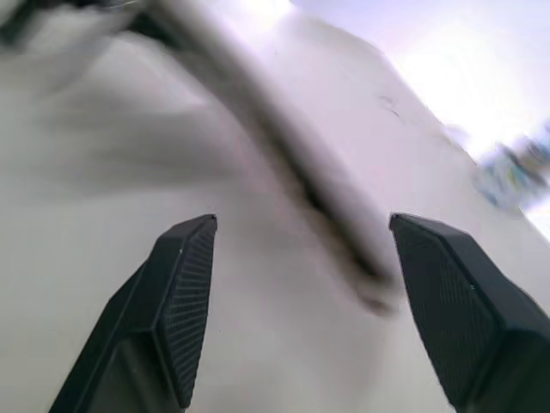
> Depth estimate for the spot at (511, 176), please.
About 49.0 cm.
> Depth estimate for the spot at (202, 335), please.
About 8.0 cm.
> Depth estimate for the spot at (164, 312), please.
About 6.0 cm.
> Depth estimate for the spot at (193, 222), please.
About 9.2 cm.
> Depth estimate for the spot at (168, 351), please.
About 6.1 cm.
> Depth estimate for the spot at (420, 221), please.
About 8.6 cm.
